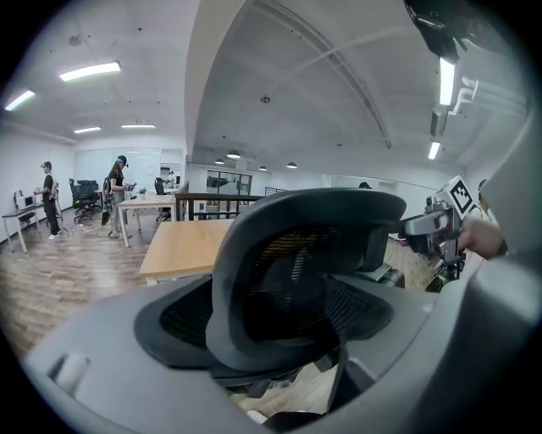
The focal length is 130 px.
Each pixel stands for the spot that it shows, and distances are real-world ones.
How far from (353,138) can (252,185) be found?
564.8 centimetres

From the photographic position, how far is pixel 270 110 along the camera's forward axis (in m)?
3.23

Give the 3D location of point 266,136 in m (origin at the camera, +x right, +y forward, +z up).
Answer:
(-0.204, 5.119, 3.491)

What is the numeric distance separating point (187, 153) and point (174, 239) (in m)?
5.23

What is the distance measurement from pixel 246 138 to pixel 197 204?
5537 mm

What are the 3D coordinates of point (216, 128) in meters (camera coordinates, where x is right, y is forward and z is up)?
(-2.262, 4.453, 3.626)

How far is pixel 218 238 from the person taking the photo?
93.1 cm

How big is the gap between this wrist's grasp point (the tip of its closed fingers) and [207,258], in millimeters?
693

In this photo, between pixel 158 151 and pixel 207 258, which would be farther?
pixel 158 151

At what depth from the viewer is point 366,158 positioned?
4260 millimetres

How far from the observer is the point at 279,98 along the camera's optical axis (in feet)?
8.64

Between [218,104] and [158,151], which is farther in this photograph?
[158,151]

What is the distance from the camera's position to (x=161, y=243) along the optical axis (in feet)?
2.28

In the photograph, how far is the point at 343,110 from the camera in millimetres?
2567

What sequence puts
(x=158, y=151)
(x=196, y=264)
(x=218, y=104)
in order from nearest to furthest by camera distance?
(x=196, y=264), (x=218, y=104), (x=158, y=151)

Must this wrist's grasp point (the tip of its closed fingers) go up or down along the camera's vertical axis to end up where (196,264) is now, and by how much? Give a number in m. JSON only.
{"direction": "down", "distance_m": 0.206}

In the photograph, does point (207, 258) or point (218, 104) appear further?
point (218, 104)

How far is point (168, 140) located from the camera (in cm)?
384.7

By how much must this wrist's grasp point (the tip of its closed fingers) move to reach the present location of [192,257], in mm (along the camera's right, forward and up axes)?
(-458, 538, -186)

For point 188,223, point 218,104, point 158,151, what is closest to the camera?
point 188,223

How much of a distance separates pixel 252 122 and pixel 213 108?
1.45 meters

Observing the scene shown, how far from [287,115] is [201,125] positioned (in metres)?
3.40

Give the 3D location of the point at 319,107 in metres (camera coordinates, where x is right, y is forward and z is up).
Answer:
(1.319, 2.712, 2.940)

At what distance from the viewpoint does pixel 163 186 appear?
8.167 feet

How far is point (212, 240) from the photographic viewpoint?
0.89m

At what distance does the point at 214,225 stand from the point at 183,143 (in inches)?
208.16
